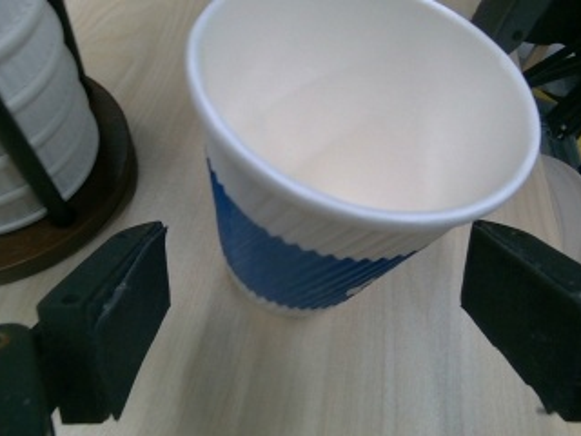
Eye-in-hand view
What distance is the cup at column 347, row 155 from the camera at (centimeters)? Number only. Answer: 12.7
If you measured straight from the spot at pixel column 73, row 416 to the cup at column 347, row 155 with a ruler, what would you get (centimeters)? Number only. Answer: 9.9
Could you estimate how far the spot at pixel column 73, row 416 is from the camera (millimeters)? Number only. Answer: 61
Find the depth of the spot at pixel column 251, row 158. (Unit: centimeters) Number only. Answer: 6.2
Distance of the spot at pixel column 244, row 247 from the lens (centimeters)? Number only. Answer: 10.2
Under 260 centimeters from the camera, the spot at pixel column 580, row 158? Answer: yes
